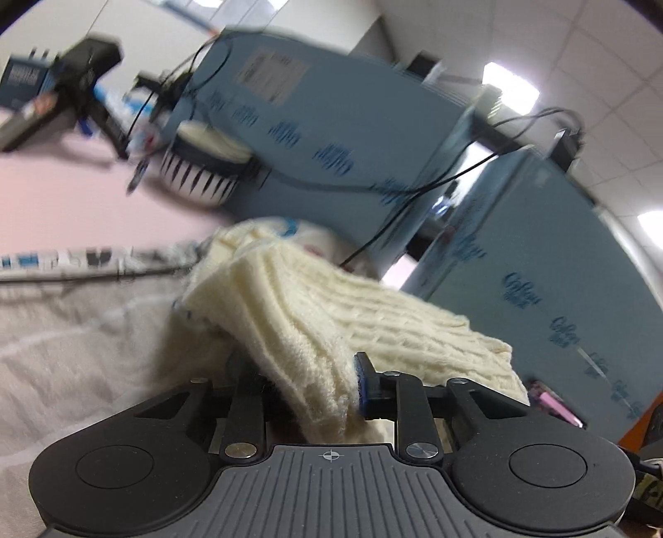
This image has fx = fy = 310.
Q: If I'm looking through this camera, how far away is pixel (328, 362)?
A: Roughly 10.2 cm from the viewpoint.
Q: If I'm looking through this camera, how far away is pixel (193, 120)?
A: Roughly 43.0 cm from the viewpoint.
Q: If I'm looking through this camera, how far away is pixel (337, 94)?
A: Roughly 34.0 cm from the viewpoint.
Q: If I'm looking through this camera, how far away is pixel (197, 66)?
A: Roughly 44.1 cm from the viewpoint.
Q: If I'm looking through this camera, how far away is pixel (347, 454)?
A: Roughly 6.0 cm from the viewpoint.
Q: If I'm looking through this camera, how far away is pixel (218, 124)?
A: Roughly 42.0 cm from the viewpoint.
